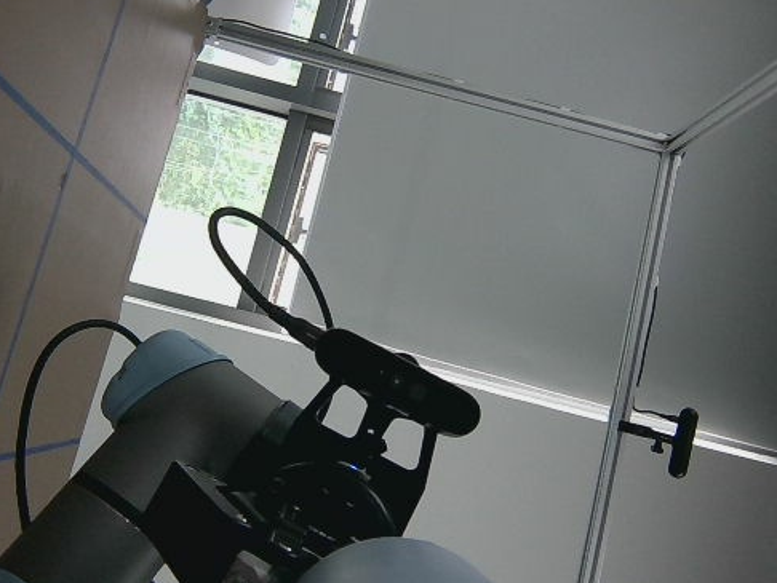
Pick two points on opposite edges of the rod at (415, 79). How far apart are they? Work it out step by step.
Physical span ≈ 89.3 cm
Edge pixels: (208, 27), (667, 142)
Span in the image = sqrt((667 - 208)^2 + (142 - 27)^2) = 473 px
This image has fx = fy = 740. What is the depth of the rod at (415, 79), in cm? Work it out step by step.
Depth = focal length * physical span / span in the image = 740 * 89.3 / 473 = 139.7 cm
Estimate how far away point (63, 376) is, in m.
1.120
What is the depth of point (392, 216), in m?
2.632
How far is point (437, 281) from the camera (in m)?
2.626
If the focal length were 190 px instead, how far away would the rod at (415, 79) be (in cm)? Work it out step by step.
Depth = focal length * physical span / span in the image = 190 * 89.3 / 473 = 35.9 cm
